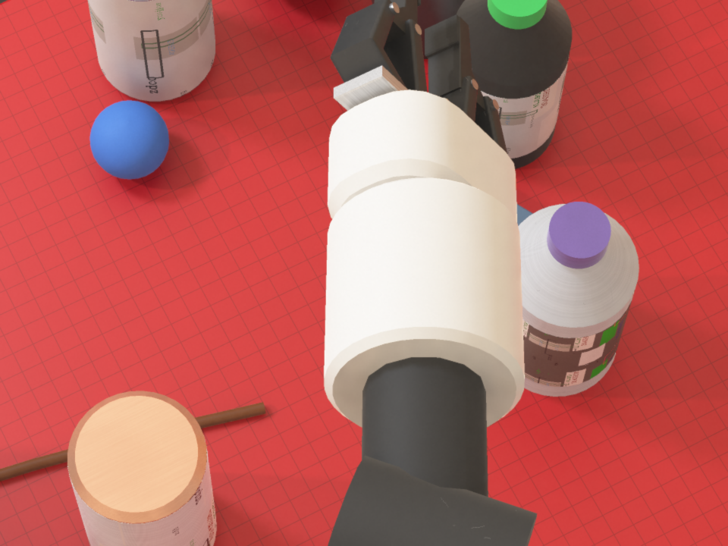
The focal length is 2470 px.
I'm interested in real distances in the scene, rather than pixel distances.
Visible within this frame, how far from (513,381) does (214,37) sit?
1.772ft

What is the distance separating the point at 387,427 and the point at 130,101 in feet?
1.72

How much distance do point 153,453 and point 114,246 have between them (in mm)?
204

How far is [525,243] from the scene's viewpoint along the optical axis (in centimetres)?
122.3

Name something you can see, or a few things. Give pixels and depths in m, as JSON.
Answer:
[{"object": "ball", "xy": [129, 139], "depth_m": 1.320}, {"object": "bottle", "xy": [573, 296], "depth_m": 1.210}]

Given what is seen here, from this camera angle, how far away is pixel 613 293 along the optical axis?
1217mm

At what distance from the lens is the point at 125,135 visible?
1.32 metres

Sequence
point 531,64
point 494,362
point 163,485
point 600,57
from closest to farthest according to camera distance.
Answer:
1. point 494,362
2. point 163,485
3. point 531,64
4. point 600,57

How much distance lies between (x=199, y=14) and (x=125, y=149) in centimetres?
8.2

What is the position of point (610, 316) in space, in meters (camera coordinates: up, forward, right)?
(-0.022, 1.221, 0.122)

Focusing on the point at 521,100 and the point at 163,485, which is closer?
the point at 163,485

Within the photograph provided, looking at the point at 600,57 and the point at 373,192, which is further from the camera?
the point at 600,57

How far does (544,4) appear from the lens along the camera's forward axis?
1.24 meters

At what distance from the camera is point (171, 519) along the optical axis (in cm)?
116.6

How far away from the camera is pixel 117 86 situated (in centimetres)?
136.9

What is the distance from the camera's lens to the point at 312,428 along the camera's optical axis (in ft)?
4.27

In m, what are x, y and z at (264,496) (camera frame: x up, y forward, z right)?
(-0.116, 1.286, -0.052)

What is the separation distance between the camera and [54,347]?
131.6 cm
